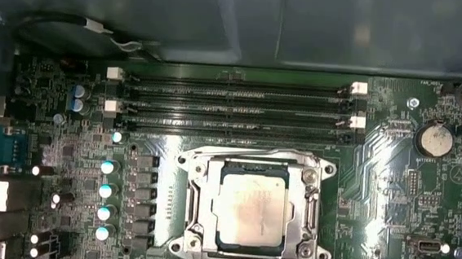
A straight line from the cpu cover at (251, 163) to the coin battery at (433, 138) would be 11.6 cm long.
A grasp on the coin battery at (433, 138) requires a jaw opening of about 2.4 cm.
